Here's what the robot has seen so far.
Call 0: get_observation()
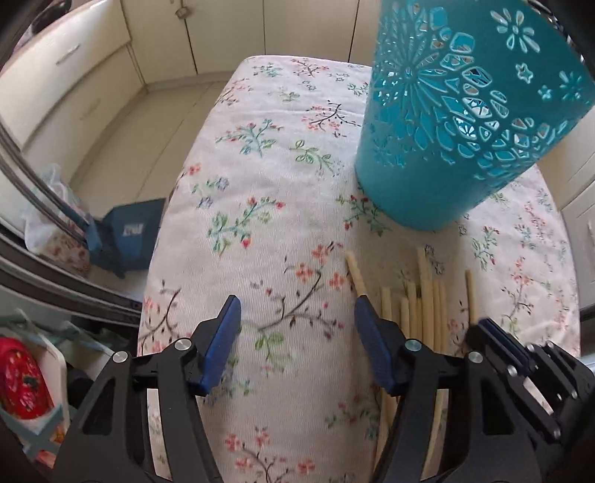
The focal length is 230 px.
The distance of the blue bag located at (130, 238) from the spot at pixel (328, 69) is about 659 mm.
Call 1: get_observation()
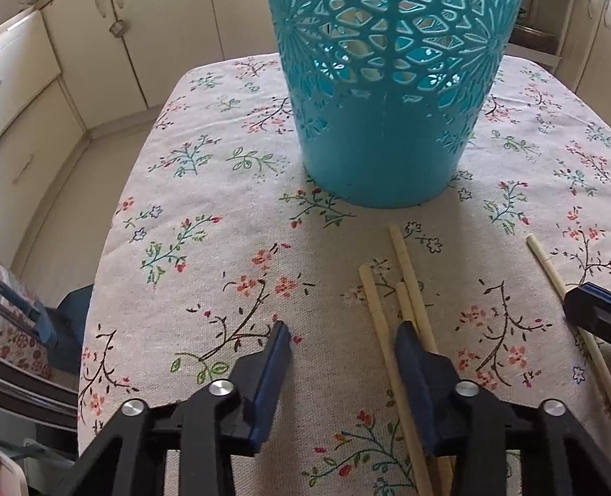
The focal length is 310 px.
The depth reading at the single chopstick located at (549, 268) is 128 mm.
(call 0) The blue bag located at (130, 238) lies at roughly 554 mm from the camera.
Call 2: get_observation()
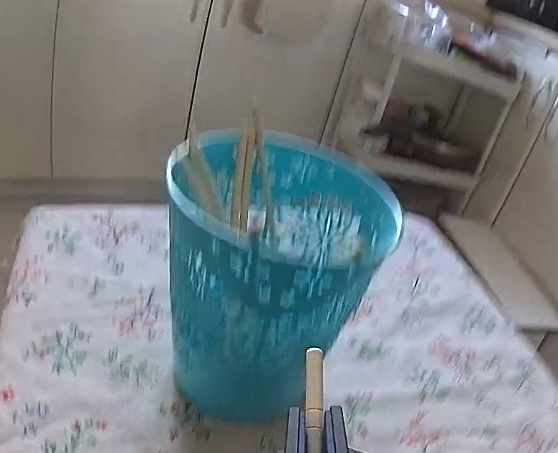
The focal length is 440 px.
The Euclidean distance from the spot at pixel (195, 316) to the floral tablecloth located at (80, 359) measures 123 mm.
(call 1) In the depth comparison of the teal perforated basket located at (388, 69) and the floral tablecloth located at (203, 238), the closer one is the teal perforated basket.
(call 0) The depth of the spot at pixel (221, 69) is 847 mm.
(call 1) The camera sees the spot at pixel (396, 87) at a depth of 100 mm.
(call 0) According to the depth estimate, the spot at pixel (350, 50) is 696 mm from the camera.
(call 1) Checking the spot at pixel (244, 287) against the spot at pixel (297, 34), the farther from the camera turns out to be the spot at pixel (244, 287).
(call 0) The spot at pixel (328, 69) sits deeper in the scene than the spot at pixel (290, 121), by 47 mm.
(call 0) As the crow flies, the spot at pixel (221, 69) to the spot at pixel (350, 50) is 617 mm.
